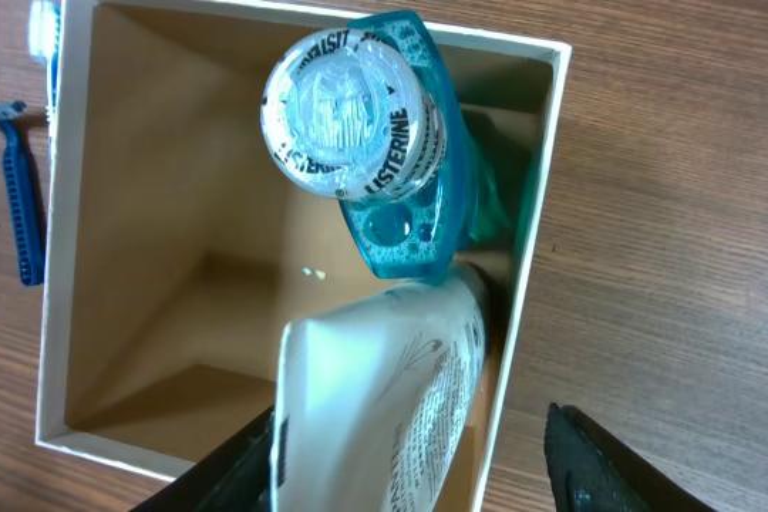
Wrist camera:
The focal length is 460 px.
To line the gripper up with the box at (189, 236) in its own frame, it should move 140 mm left and 28 mm down.
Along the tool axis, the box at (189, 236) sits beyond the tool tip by 169 mm.
